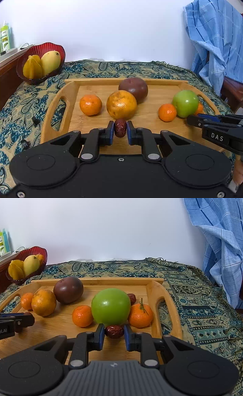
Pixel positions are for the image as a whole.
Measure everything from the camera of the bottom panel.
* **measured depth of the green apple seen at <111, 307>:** 17 cm
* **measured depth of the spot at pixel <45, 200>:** 44 cm
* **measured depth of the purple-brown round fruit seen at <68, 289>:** 23 cm
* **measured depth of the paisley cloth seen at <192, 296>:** 27 cm
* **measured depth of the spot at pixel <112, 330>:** 13 cm
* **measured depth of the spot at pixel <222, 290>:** 30 cm
